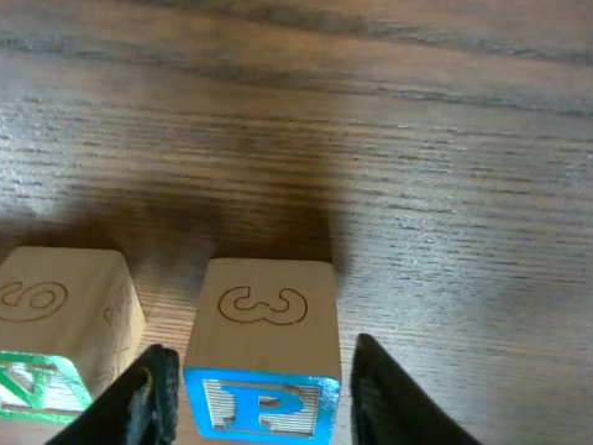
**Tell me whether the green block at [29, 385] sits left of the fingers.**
yes

